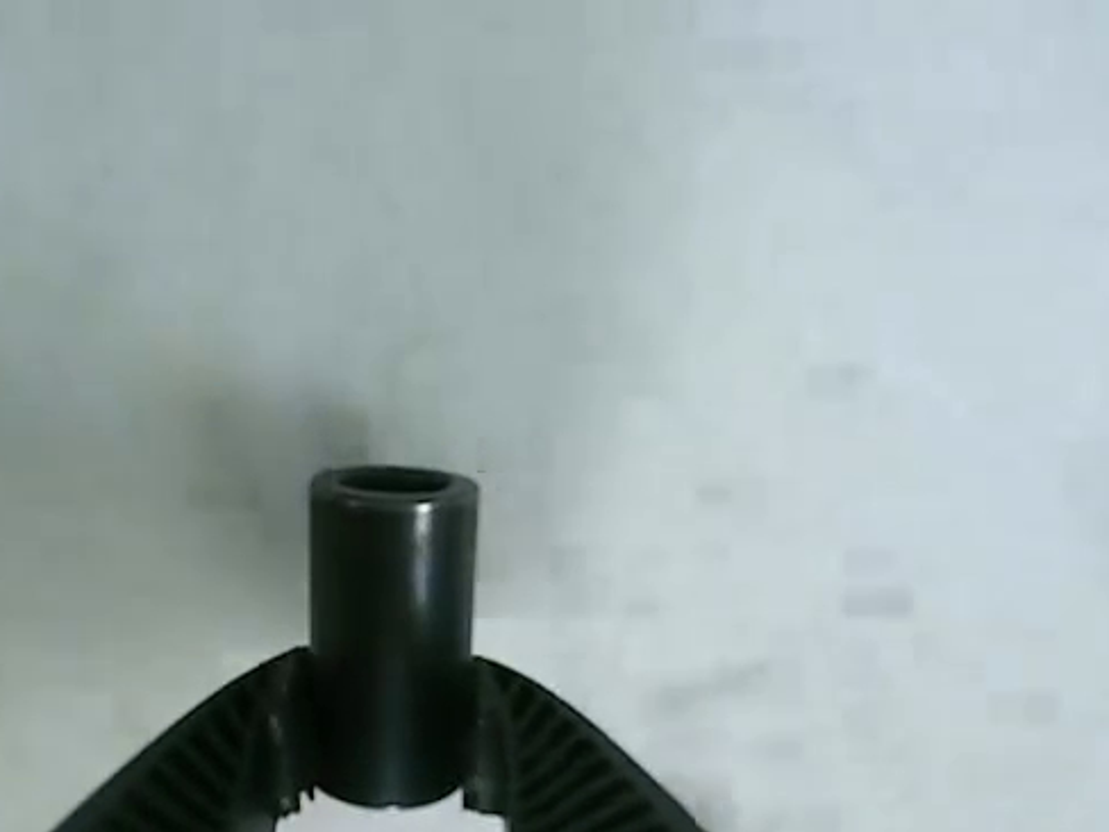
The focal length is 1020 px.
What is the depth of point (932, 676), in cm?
13.0
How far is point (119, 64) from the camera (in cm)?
10.3
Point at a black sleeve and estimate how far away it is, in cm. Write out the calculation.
Position in the image: (394, 596)
Opposite edges: (394, 467), (394, 805)
Size in pixels = 805 − 467 = 338 px
True size ≈ 3.9 cm
Depth = focal length × true size / size in pixels = 1020 × 3.9 / 338 = 11.8 cm
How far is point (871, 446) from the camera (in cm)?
11.8
